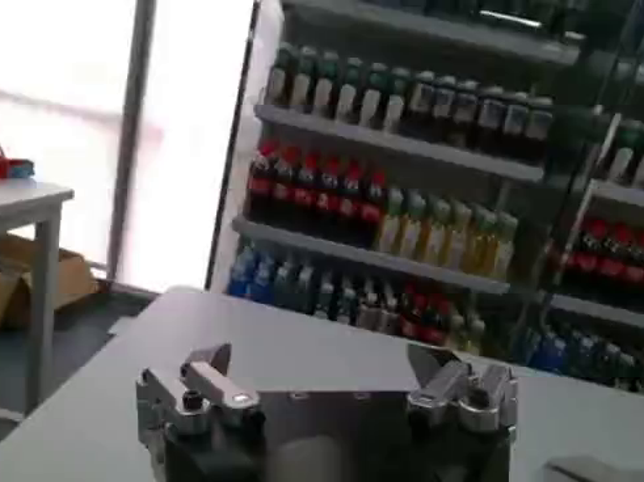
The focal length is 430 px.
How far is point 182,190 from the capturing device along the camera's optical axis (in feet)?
6.472

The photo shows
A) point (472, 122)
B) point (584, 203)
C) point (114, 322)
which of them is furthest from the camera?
point (114, 322)

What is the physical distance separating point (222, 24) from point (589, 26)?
1.342m

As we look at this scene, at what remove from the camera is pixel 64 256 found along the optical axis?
193.3 centimetres

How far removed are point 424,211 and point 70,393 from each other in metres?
1.168

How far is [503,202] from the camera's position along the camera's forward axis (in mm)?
1658

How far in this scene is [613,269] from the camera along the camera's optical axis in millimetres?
1363

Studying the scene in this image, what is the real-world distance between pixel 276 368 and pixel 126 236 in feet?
5.911

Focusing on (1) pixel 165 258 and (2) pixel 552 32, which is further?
(1) pixel 165 258

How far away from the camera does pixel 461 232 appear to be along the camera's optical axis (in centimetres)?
134.6

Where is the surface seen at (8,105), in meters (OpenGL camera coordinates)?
(-1.466, 0.635, -1.931)

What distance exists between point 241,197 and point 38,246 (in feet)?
1.939

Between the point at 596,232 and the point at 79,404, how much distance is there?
4.838ft

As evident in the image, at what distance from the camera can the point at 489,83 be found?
152.4cm

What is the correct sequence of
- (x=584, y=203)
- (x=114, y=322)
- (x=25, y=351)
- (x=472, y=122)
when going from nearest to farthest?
(x=584, y=203) < (x=472, y=122) < (x=25, y=351) < (x=114, y=322)

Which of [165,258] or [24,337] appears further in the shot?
[165,258]

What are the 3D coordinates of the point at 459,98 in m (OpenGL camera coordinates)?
(0.406, 0.422, -1.311)

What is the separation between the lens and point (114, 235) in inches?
77.83

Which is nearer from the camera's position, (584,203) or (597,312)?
(584,203)

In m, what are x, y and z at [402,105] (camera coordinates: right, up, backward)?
(0.235, 0.403, -1.305)

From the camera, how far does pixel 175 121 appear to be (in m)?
1.913

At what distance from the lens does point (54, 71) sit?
6.204 feet

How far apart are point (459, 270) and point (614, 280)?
0.479 metres
